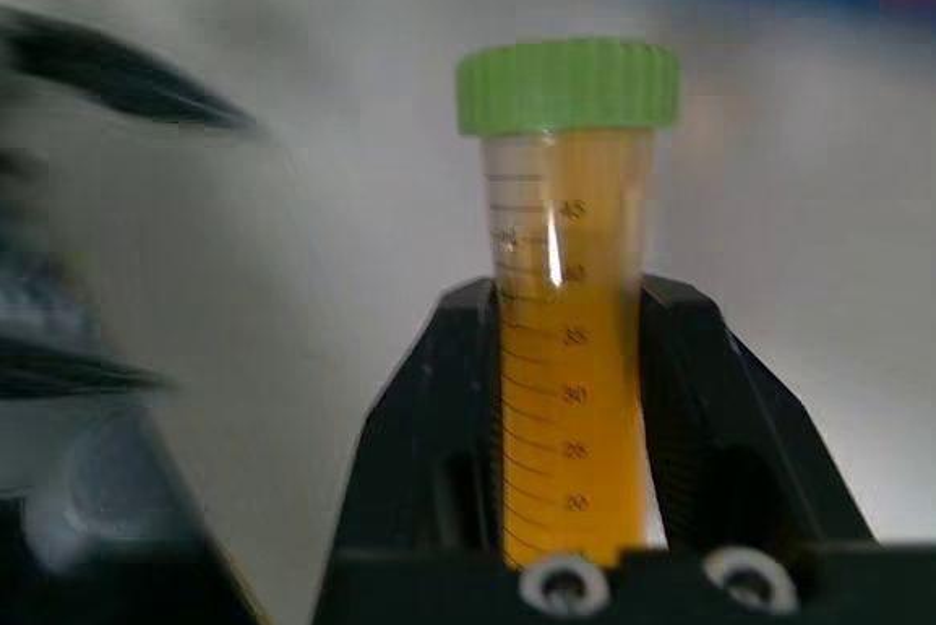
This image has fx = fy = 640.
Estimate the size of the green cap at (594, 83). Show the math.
Real size ≈ 3.1 cm
Endpoints: (458, 91), (679, 79)
Size in the image = sqrt((679 - 458)^2 + (91 - 79)^2) = 221 px
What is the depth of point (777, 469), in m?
0.063
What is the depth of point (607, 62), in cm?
8.1
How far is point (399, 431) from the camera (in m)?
0.067
